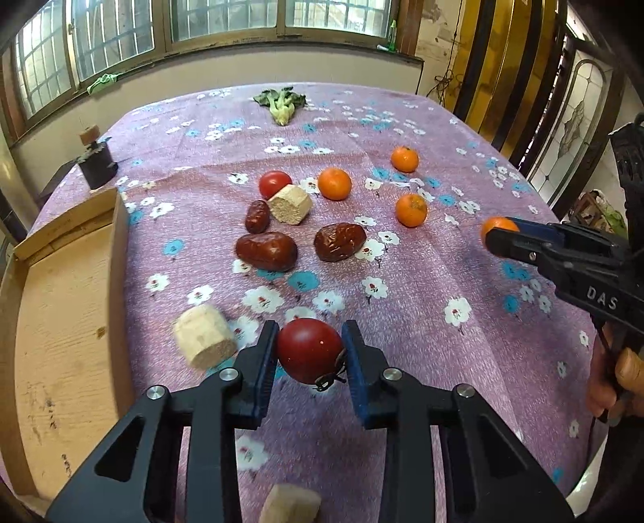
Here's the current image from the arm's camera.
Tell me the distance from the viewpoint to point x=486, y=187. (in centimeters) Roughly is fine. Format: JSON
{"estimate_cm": 27}
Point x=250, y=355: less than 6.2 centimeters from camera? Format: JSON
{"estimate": false}
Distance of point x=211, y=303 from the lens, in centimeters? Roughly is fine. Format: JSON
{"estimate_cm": 15}
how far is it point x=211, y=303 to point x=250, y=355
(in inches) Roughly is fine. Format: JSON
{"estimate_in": 3}
